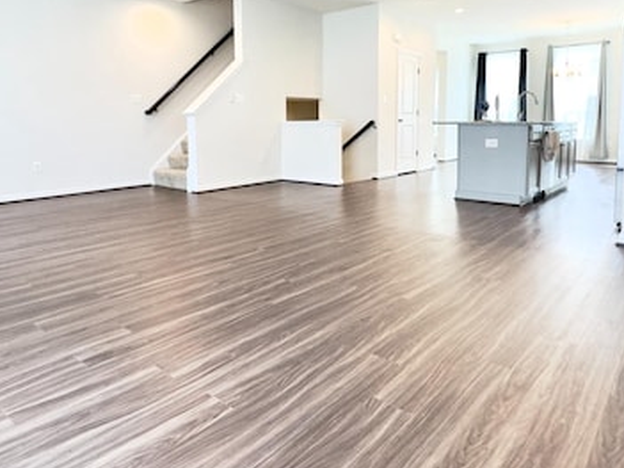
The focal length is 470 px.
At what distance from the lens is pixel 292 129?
7.34m

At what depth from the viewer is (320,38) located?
782 centimetres

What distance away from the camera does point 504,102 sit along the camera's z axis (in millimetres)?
11081

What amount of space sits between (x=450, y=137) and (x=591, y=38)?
3.49 meters

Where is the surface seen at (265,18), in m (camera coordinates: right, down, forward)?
(-0.72, -3.31, 6.72)

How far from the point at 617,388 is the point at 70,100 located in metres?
6.23

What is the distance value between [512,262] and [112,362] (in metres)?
2.65

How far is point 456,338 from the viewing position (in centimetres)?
230

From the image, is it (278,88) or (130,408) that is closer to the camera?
(130,408)

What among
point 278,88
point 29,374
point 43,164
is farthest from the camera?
point 278,88

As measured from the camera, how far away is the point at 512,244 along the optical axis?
12.8ft

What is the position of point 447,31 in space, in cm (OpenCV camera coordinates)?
(282, -430, 950)

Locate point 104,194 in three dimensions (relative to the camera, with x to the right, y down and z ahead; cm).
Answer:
(-281, -56, 614)

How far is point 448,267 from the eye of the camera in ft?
10.8

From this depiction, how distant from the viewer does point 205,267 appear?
3.23 meters

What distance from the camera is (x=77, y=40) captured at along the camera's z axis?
569 cm

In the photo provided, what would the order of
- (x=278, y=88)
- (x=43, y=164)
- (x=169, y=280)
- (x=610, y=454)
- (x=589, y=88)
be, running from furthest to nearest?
1. (x=589, y=88)
2. (x=278, y=88)
3. (x=43, y=164)
4. (x=169, y=280)
5. (x=610, y=454)

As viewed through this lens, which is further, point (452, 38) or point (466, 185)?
point (452, 38)

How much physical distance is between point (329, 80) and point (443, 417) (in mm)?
6962

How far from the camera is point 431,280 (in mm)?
3048

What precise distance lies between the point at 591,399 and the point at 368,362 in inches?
31.5

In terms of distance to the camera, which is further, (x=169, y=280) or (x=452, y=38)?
(x=452, y=38)

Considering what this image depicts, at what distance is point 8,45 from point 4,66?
26 cm
